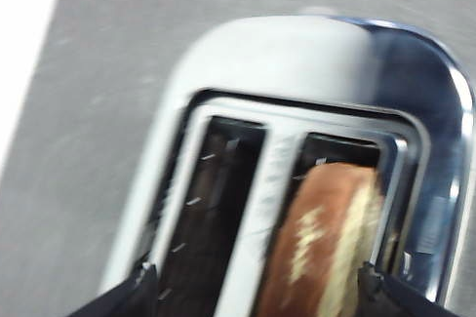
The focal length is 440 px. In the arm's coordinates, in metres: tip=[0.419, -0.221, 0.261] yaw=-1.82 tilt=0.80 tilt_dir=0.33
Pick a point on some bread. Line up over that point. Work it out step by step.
Bread: pixel (320, 266)
Going straight down, the gripper lands at: (297, 284)
Error right in the image ≈ 0.008 m
Error up in the image ≈ 0.006 m
Image right, in the arm's axes = (cos(yaw), sin(yaw)) = (cos(-1.82), sin(-1.82)) = (-0.247, -0.969)
Image up, in the arm's axes = (-sin(yaw), cos(yaw)) = (0.969, -0.247)
Move = error right × image right + error up × image up = 0.008 × (-0.247, -0.969) + 0.006 × (0.969, -0.247) = (0.004, -0.009) m
Target = tip + move = (0.419, -0.221) + (0.004, -0.009) = (0.423, -0.230) m
Distance to move = √(0.004² + (-0.009)²) = 0.010 m
Lined up already (within 0.02 m)? 0.010 < 0.02, so yes
